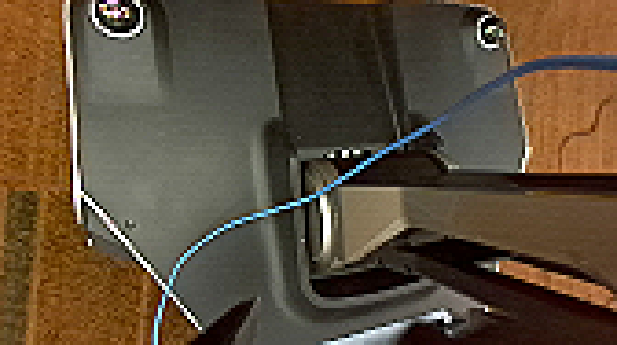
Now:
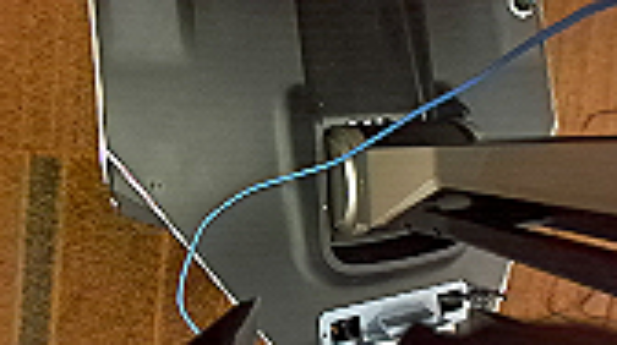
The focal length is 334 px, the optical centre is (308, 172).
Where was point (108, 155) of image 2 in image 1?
[82, 196]
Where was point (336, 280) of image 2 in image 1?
[315, 315]
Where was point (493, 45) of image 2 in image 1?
[465, 77]
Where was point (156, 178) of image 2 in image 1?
[130, 217]
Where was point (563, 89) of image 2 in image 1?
[538, 113]
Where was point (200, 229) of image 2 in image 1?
[178, 265]
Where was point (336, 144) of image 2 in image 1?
[311, 180]
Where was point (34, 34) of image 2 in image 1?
[16, 71]
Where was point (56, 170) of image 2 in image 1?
[34, 204]
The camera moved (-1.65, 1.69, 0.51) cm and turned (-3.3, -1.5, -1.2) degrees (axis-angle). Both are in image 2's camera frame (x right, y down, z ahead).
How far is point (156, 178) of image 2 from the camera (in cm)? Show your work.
In image 1: (130, 217)
Lens distortion: small
Without the rotation = (130, 217) rotated by (3.3, 1.5, 1.2) degrees = (141, 194)
Shift in y = 194 − 178 = 16 px
Pixels from centre = 194 − 172 = 22 px
Depth = (focal length × move down − pixels from centre × move ahead) ÷ shift = (334 × 1.69 − 22 × 0.51) ÷ 16 = (564.46 − 11.22) ÷ 16 = 553.24 ÷ 16 = 34.6 cm
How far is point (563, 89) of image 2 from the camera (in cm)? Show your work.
In image 1: (538, 113)
Lens distortion: small
Without the rotation = (538, 113) rotated by (3.3, 1.5, 1.2) degrees = (555, 97)
Shift in x = 555 − 563 = -8 px, too small to triangulate
Depth ≈ 94.9 cm
